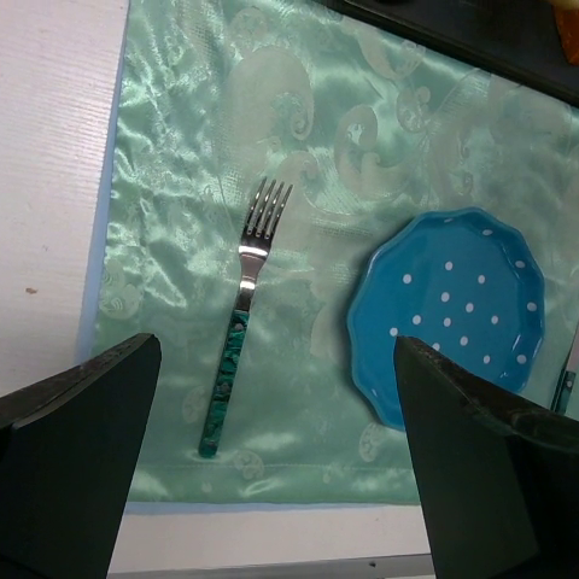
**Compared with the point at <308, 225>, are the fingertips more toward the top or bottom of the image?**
bottom

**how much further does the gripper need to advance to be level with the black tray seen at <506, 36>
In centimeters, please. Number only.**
34.7

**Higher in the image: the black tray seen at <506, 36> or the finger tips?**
the black tray seen at <506, 36>

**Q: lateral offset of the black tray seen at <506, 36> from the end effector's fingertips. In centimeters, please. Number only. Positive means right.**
18.8

